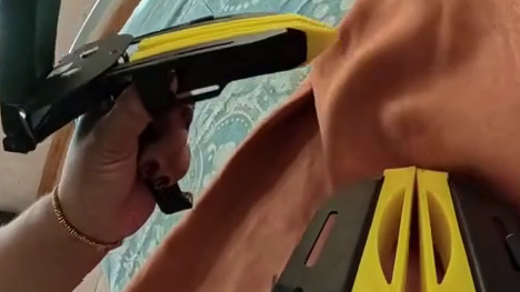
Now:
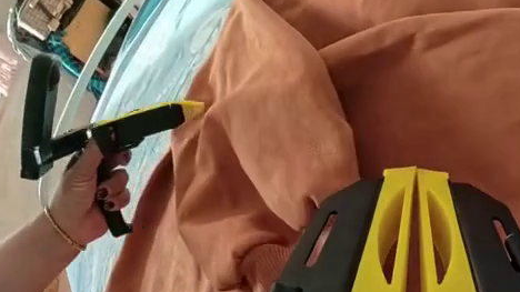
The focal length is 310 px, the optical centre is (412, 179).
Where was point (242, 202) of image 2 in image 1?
out of view
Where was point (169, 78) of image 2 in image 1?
out of view
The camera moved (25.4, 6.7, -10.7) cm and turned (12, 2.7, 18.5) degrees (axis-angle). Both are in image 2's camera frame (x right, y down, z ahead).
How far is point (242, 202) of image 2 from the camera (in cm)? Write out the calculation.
Match in image 1: out of view, so can't triangulate
Depth ≈ 28.1 cm
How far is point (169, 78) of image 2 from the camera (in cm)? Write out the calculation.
Match in image 1: out of view, so can't triangulate
Depth ≈ 54.3 cm
